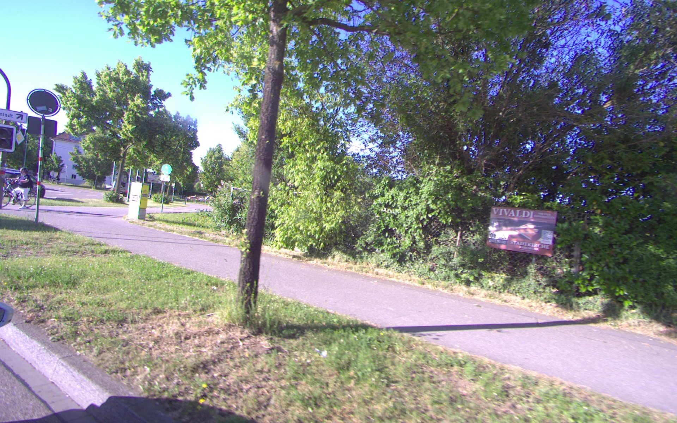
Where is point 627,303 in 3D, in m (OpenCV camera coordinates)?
(4.99, 1.38, 6.04)

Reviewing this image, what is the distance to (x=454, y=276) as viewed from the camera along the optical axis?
7267mm

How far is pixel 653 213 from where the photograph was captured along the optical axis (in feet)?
19.7

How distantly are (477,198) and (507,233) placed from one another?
3.63ft

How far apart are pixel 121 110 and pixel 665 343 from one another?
30.9 m

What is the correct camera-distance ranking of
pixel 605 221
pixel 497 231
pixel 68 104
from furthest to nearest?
pixel 68 104 → pixel 497 231 → pixel 605 221

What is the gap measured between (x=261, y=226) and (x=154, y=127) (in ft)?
80.1

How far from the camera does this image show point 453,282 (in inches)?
295

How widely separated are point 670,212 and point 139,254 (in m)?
9.81

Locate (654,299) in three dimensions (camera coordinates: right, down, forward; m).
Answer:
(5.17, 1.24, 5.72)

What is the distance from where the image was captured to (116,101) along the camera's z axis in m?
24.0

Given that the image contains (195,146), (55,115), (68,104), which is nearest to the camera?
(55,115)

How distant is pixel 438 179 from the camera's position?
7769 mm

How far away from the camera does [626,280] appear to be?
607cm

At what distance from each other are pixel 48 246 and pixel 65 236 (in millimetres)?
1286

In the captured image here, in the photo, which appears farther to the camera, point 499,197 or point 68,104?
point 68,104

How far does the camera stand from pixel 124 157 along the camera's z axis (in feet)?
84.2

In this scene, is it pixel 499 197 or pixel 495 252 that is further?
pixel 499 197

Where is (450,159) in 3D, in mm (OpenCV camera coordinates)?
(2553, -1368, 8057)

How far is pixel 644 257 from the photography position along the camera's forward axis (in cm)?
595

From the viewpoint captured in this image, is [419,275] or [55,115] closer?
[419,275]

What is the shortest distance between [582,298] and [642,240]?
5.82 ft

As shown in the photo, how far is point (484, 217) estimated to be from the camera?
769cm
